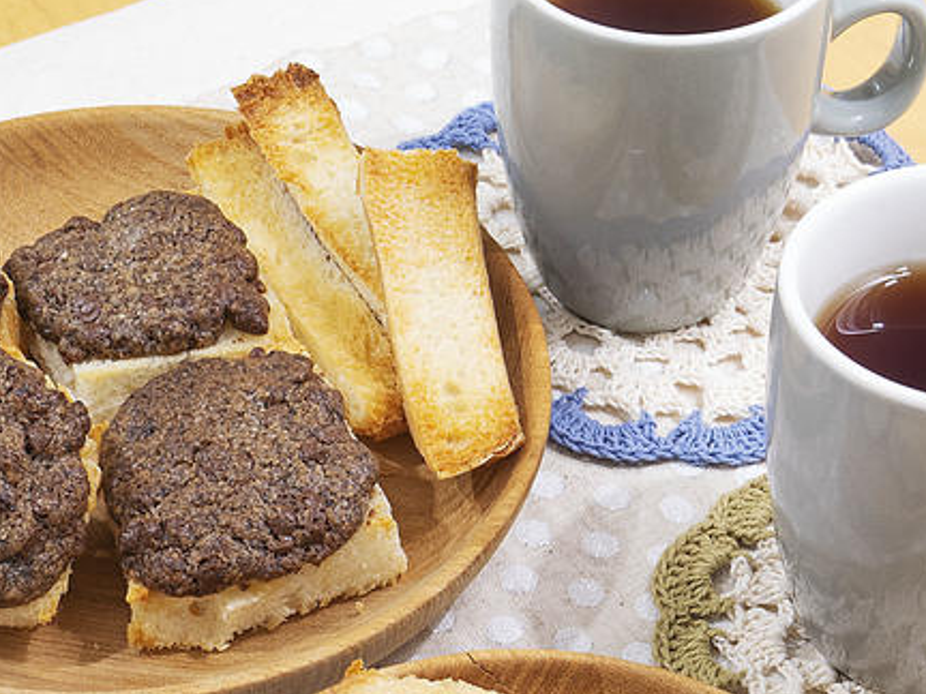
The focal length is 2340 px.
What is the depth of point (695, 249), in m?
0.572
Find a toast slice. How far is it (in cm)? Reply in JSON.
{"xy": [438, 307], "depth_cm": 55.9}
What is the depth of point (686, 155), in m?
0.545
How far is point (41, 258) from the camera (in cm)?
56.3
